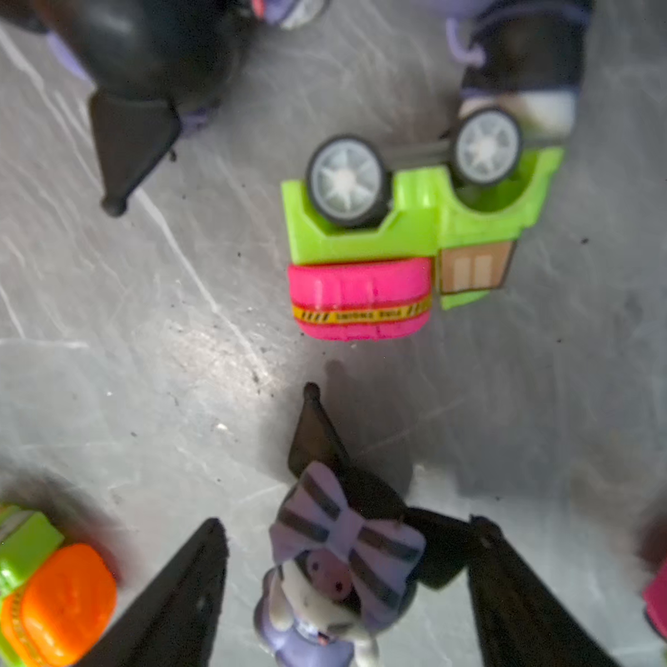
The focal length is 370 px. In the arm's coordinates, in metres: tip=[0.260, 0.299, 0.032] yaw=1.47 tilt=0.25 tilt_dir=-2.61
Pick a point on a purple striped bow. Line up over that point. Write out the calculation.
Purple striped bow: pixel (343, 554)
Where the gripper would land: (340, 536)
Offset right in the picture ≈ 0.002 m
Offset up in the picture ≈ 0.005 m (measured in the arm's xy plane; from this camera angle, the point appears below the landing spot)
Picture right, in the arm's axes = (cos(yaw), sin(yaw)) = (cos(1.47), sin(1.47)) = (0.101, 0.995)
Picture up, in the arm's axes = (-sin(yaw), cos(yaw)) = (-0.995, 0.101)
Move = offset right × picture right + offset up × picture up = 0.002 × (0.101, 0.995) + 0.005 × (-0.995, 0.101) = (-0.005, 0.002) m
New position = tip + move = (0.260, 0.299) + (-0.005, 0.002) = (0.255, 0.301) m
Length of the move = √((-0.005)² + 0.002²) = 0.005 m
Lined up to begin with (within 0.02 m)? 0.005 < 0.02, so yes
